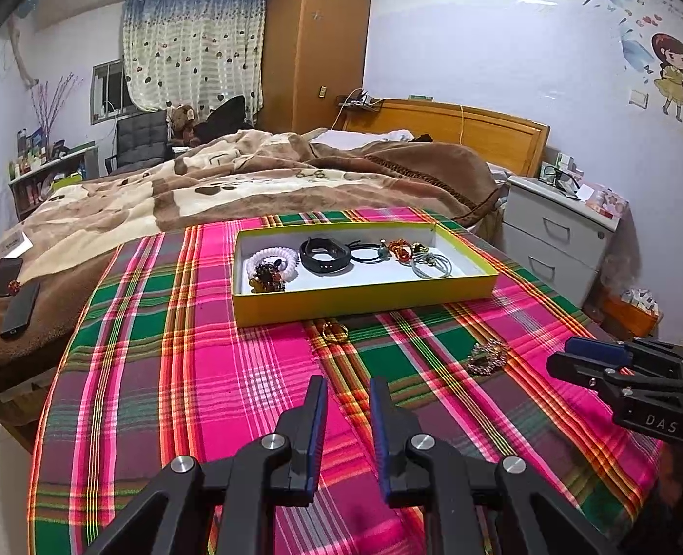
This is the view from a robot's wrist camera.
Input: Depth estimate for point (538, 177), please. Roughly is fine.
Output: ~107 centimetres
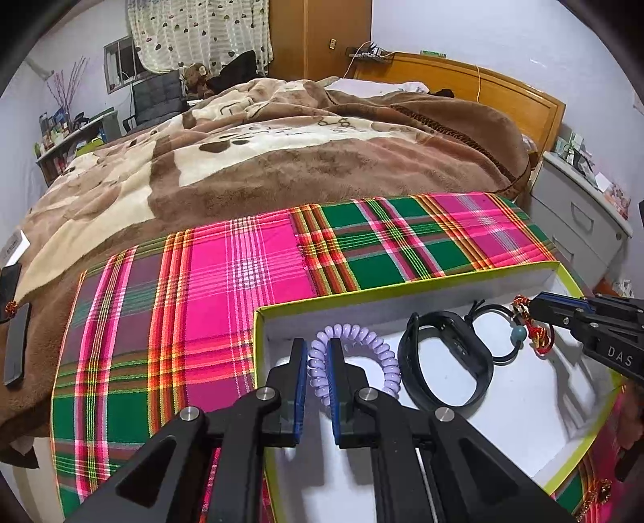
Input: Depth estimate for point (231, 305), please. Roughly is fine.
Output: ~16 centimetres
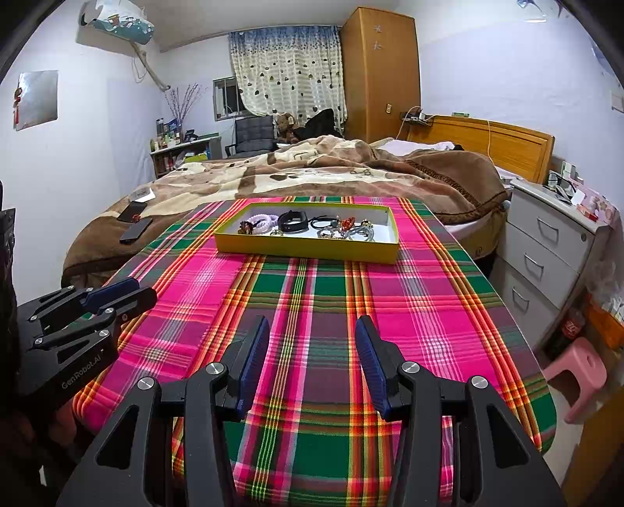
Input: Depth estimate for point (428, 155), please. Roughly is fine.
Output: ~95 centimetres
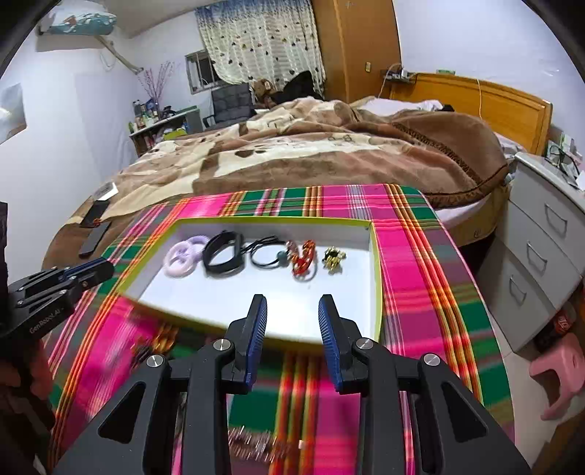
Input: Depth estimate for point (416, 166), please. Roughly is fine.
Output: ~56 centimetres
